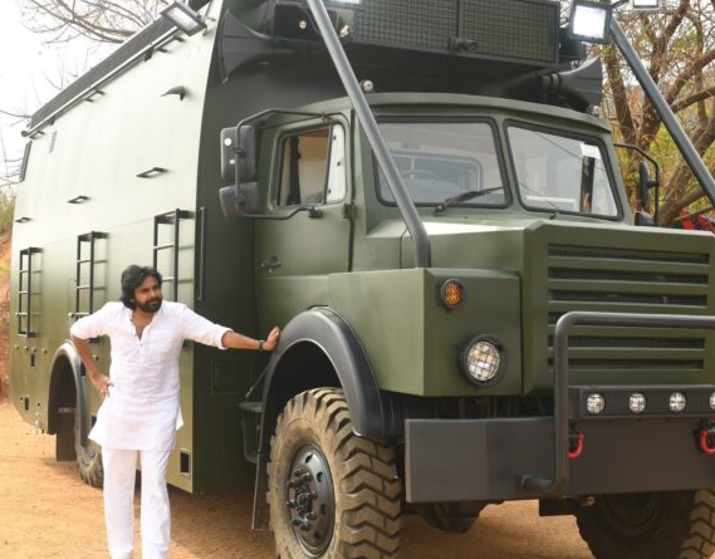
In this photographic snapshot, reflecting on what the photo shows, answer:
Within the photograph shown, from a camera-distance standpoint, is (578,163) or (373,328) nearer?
(373,328)

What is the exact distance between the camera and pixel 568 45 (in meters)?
7.52

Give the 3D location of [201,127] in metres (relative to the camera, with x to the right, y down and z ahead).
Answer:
(-0.92, -0.90, 6.92)

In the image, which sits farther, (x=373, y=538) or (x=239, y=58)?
(x=239, y=58)

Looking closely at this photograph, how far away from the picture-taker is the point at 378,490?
215 inches

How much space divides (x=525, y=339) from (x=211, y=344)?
6.42 ft

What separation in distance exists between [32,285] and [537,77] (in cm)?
575

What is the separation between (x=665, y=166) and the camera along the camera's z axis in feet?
44.1

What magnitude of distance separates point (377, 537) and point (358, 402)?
0.64m

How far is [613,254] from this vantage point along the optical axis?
5.60 metres

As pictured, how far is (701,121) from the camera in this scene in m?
13.0

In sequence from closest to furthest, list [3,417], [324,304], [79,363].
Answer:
[324,304] → [79,363] → [3,417]

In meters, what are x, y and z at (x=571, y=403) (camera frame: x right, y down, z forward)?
(0.96, 0.56, 5.24)

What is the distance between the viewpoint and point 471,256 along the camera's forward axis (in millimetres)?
5590

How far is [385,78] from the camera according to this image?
7271mm

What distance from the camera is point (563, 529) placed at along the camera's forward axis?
27.4ft

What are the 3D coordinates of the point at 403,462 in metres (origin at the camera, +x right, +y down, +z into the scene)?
(0.23, 0.90, 5.74)

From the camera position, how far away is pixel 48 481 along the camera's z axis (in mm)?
10028

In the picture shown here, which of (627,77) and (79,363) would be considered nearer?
(79,363)

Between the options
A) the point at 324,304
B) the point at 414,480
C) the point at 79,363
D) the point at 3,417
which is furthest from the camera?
the point at 3,417

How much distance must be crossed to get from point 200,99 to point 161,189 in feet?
2.57

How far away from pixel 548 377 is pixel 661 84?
8358 mm

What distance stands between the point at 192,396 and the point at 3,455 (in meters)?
5.73
